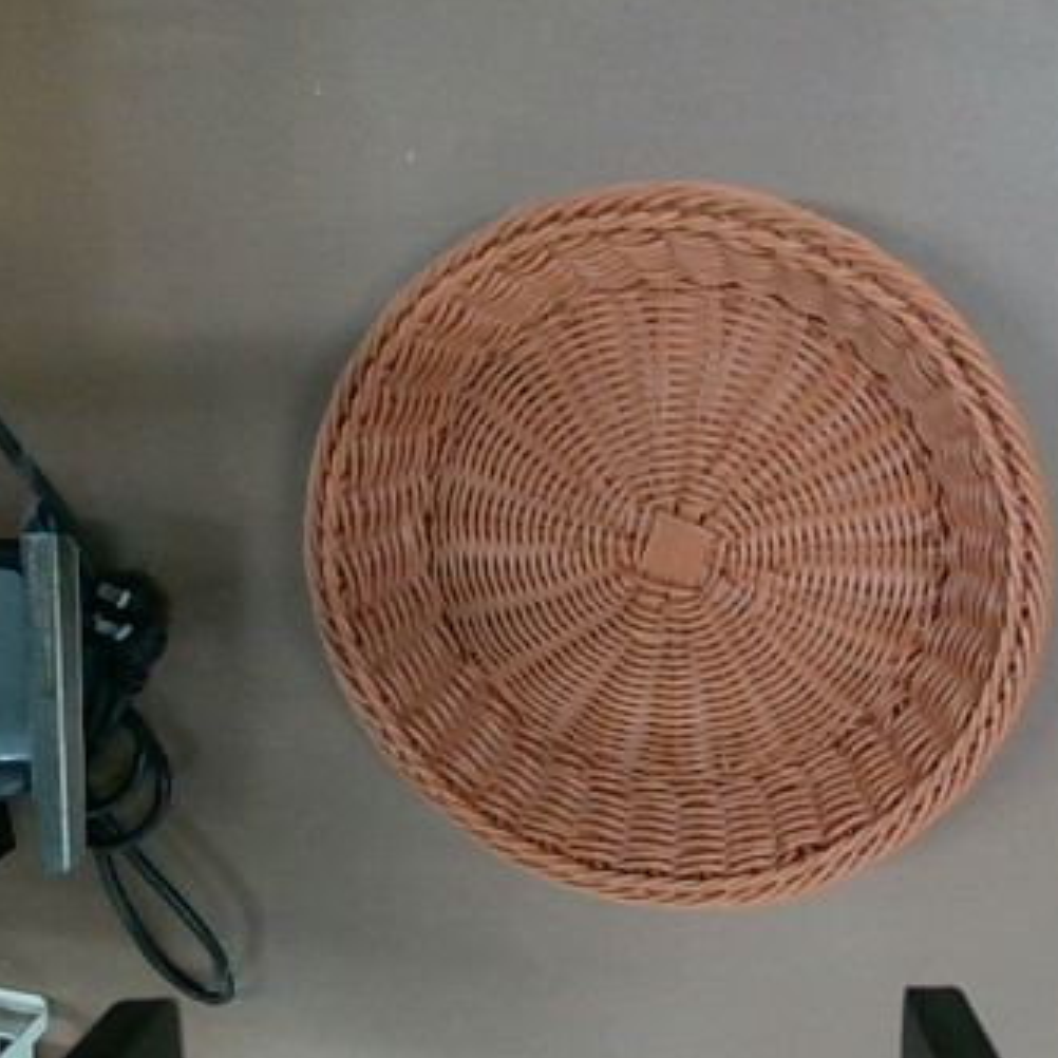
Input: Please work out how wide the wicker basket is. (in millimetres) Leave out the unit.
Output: 289
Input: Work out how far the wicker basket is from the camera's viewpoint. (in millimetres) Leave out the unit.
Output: 516
